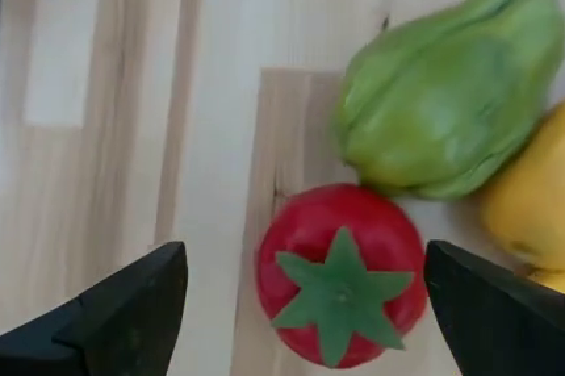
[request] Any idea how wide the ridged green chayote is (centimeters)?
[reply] 6 cm.
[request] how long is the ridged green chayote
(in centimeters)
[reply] 9 cm.
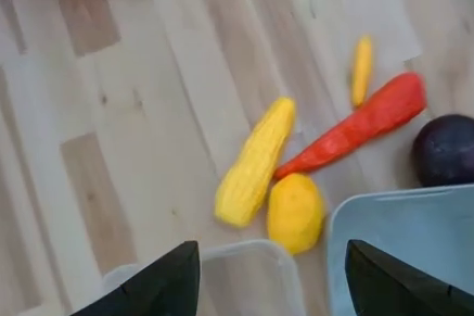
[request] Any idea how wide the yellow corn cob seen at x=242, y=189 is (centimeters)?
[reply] 3 cm.
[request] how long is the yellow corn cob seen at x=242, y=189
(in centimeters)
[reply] 12 cm.
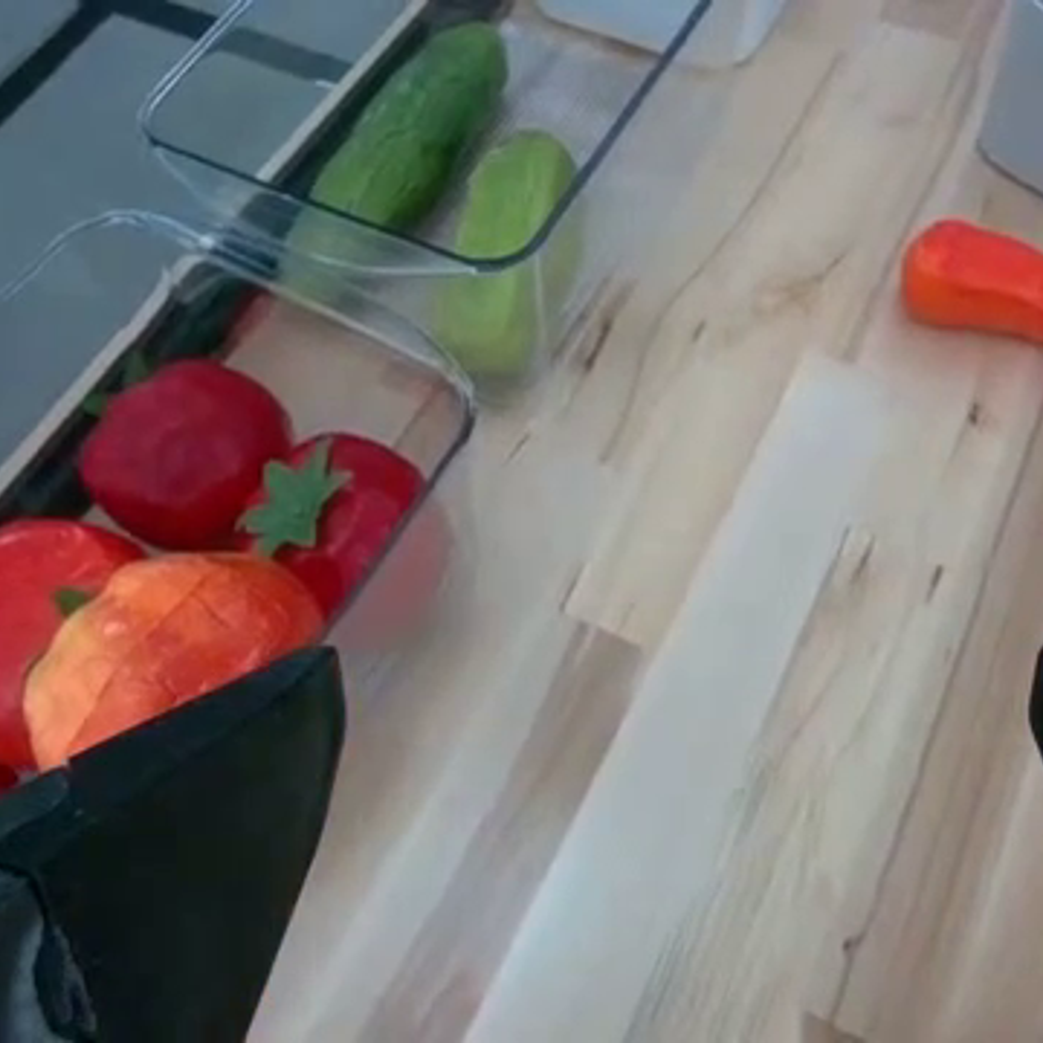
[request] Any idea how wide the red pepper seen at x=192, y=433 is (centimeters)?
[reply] 6 cm.
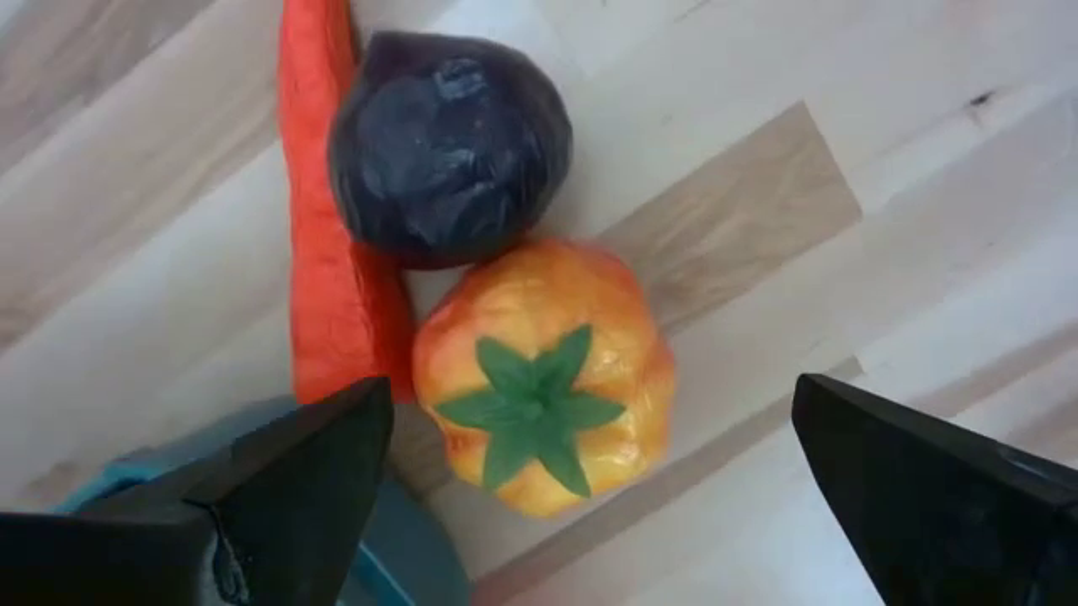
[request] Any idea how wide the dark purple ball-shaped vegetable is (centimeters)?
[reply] 5 cm.
